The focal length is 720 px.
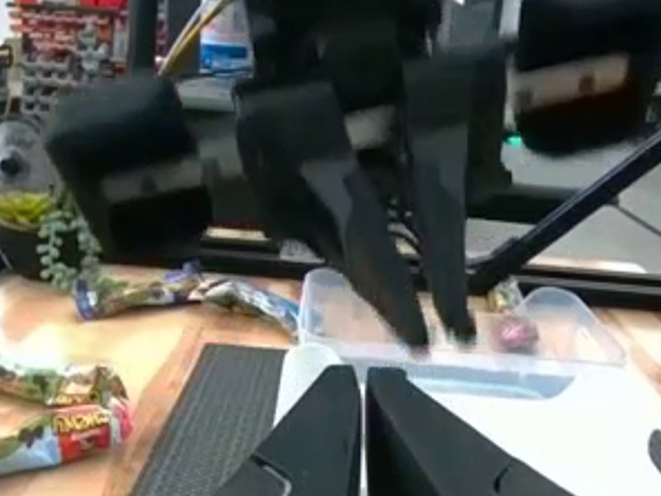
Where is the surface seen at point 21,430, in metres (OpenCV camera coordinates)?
(-0.180, 0.106, 0.406)

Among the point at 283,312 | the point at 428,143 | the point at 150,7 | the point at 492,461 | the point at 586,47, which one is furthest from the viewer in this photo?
the point at 150,7

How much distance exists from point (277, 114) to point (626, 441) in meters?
0.272

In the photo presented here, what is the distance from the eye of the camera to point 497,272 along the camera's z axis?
759mm

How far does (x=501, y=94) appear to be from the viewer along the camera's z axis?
0.220 m

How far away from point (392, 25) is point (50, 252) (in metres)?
0.541

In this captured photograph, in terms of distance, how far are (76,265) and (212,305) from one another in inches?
5.63

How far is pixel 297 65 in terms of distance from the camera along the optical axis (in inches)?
8.38

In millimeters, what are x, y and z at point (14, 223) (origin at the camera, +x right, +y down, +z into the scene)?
(-301, -23, 672)

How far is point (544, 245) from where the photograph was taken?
75.9cm

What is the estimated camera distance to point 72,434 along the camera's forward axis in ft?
1.360

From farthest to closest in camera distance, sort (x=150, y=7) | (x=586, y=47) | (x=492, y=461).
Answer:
(x=150, y=7)
(x=586, y=47)
(x=492, y=461)

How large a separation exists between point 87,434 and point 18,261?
326 millimetres

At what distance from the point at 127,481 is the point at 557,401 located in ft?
0.822

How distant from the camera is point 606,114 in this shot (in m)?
0.227

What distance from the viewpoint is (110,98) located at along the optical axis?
0.708ft

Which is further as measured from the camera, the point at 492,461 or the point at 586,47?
the point at 586,47

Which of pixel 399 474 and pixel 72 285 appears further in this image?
pixel 72 285

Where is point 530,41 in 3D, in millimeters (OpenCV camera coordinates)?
(60, -62, 220)

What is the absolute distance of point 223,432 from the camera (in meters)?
0.453

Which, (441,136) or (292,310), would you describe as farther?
(292,310)

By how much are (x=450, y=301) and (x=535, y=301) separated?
1.534 feet

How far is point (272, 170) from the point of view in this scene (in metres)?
0.207
